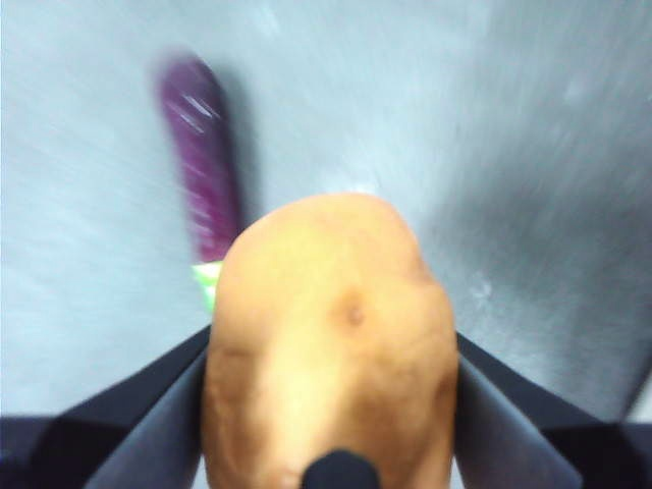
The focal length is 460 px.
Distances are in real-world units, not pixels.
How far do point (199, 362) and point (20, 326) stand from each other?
278mm

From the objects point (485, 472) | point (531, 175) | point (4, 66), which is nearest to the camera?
point (485, 472)

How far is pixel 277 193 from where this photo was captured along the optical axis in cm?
31.1

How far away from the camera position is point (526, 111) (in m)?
0.299

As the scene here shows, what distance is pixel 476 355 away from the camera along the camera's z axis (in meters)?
0.109

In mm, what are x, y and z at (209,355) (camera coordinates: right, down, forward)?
(-26, 23, 96)

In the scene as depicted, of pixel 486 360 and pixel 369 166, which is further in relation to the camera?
pixel 369 166

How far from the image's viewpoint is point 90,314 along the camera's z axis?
1.008 ft

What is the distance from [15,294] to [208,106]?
0.616 ft

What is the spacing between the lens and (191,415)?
10.1 cm

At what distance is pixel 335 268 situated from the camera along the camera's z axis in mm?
87

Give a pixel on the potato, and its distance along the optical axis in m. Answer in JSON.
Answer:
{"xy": [331, 347], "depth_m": 0.080}

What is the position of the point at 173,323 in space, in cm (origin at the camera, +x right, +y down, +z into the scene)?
(-10.4, 5.2, 29.8)

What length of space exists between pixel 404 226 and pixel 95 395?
0.237 ft

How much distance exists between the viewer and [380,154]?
308 mm

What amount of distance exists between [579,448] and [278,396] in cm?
4.7

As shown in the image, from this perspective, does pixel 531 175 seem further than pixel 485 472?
Yes

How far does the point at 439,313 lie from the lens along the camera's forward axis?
9.6 cm
